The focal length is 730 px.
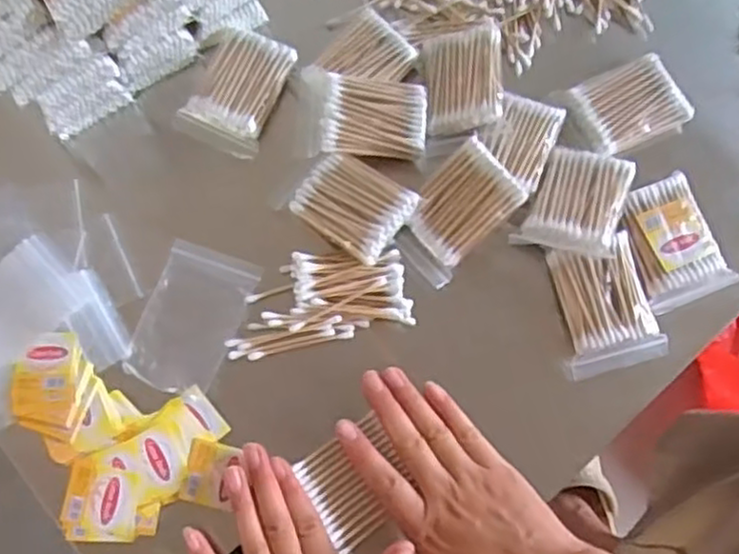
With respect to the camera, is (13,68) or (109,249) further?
(109,249)

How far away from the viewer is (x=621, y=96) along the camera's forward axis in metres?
0.524

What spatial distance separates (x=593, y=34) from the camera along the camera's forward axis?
1.849 ft

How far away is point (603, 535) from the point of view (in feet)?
2.532

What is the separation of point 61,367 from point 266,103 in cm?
22.9

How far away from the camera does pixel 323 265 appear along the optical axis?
1.615ft

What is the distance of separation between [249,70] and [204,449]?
267 mm

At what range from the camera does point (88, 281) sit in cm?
49.3

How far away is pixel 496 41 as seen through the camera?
1.710 feet

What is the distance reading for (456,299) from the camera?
21.73 inches

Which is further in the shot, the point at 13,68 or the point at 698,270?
the point at 698,270

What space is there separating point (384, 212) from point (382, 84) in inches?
3.77

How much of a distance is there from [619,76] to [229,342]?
333mm

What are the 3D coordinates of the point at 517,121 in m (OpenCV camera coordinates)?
(0.103, -0.108, 0.513)

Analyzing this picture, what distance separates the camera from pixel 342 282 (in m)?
0.490

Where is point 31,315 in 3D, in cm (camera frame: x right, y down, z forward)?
(-22.5, 2.6, 48.2)

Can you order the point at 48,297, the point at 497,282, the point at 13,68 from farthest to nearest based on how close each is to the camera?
the point at 497,282
the point at 48,297
the point at 13,68

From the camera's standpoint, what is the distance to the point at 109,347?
481mm

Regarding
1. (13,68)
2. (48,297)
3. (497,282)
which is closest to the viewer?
(13,68)

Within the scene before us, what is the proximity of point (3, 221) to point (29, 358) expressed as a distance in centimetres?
10.2

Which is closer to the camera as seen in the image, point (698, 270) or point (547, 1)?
point (698, 270)

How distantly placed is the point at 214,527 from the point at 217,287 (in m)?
0.157

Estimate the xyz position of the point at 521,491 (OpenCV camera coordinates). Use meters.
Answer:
(0.092, 0.130, 0.446)
